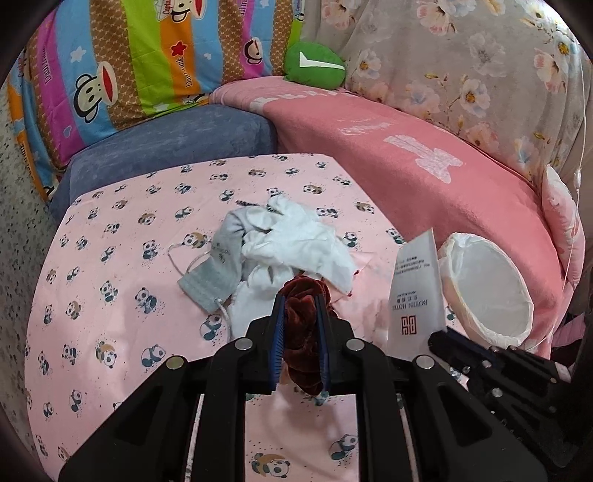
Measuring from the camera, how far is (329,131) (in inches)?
22.15

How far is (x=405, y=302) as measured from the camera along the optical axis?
16.3 centimetres

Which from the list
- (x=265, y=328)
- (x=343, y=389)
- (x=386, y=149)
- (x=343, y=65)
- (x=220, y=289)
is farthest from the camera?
(x=343, y=65)

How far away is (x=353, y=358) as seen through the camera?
0.07 m

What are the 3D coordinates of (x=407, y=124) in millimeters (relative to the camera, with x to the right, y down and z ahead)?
(416, -467, 739)

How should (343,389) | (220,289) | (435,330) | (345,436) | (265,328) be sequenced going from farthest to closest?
1. (220,289)
2. (345,436)
3. (435,330)
4. (265,328)
5. (343,389)

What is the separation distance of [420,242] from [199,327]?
23.1 cm

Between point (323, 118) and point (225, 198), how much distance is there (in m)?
0.42

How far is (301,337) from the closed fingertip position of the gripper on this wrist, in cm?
2.5

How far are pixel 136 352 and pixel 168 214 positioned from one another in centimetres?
22.3

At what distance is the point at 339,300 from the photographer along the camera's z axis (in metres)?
0.26

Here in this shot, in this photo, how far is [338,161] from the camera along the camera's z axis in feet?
1.90

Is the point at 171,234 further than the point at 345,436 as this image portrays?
Yes

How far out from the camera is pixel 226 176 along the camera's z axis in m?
0.40

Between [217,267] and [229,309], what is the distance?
0.07m

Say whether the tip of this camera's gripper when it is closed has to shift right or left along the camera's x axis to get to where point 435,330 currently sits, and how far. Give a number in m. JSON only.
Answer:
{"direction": "right", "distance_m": 0.094}

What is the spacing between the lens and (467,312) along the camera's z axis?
245 mm

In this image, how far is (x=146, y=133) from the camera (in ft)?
1.92

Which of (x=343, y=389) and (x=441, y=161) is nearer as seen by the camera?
(x=343, y=389)

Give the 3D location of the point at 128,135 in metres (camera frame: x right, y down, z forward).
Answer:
(-0.614, -0.384, 0.568)

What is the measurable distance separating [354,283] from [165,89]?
941 millimetres

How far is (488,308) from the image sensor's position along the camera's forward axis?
1.231 feet

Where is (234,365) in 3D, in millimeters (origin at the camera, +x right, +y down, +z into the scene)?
(-22, 40, 65)

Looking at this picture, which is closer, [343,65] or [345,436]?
[345,436]

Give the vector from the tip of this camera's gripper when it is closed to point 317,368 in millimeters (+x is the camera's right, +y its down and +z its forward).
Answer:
(8, 25, -33)

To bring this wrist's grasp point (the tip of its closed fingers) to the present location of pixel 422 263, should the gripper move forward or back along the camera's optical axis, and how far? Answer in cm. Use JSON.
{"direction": "forward", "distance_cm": 2.9}
